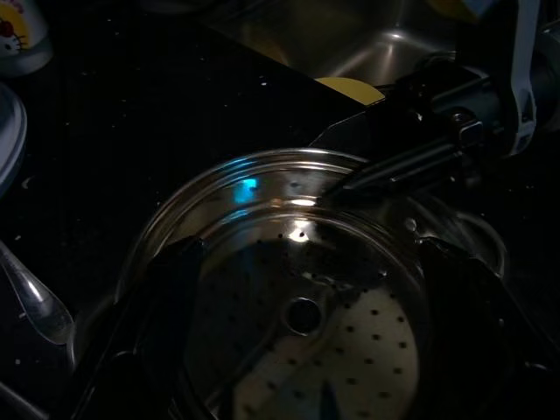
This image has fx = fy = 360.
In camera coordinates, the spoon located at <35, 302> has a depth of 229 mm.
Looking through the camera, the spot at pixel <407, 374> is about 205 mm away.
Looking through the camera, the spot at pixel <24, 379> is about 203 mm away.
Depth-wise, the spot at pixel <239, 117> exceeds the spot at pixel <10, 264> by 85 mm.
The camera sees the spot at pixel <27, 150> at a depth of 306 mm.
The spot at pixel <281, 239> is at a depth of 250 mm.
The spot at pixel <253, 124> has a depth from the camera of 323 mm.
The direct distance between the spoon located at <35, 302> and the spot at pixel <239, 117> works out to 214 mm.
